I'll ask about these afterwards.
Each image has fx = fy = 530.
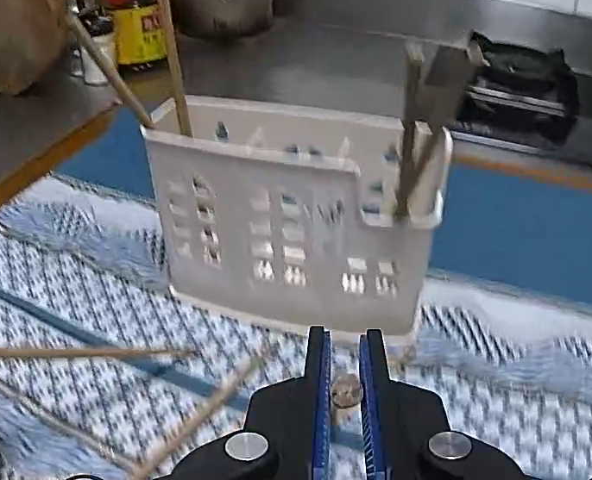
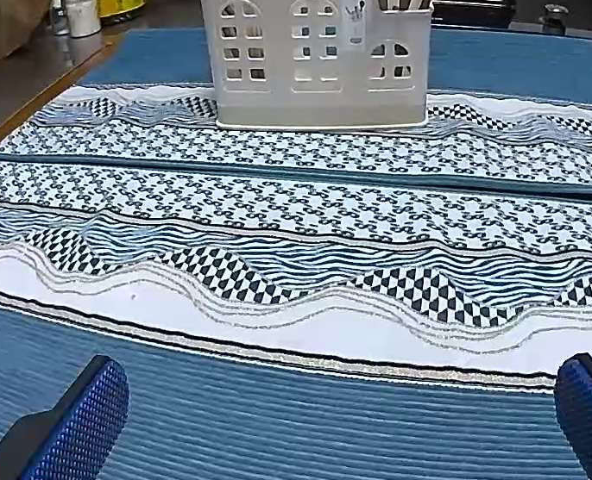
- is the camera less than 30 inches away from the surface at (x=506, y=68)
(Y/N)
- Y
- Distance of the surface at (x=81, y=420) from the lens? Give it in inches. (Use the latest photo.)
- 3.6 inches
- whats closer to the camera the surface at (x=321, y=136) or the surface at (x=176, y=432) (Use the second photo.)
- the surface at (x=176, y=432)
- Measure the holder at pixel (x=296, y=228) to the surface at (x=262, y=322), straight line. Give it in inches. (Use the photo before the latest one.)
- 3.7 inches
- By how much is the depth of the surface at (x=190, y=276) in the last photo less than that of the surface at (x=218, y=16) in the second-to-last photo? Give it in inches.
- 24.9 inches
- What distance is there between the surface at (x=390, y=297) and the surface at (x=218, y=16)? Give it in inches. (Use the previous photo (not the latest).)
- 31.6 inches
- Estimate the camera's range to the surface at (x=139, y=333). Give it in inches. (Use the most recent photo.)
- 11.7 inches
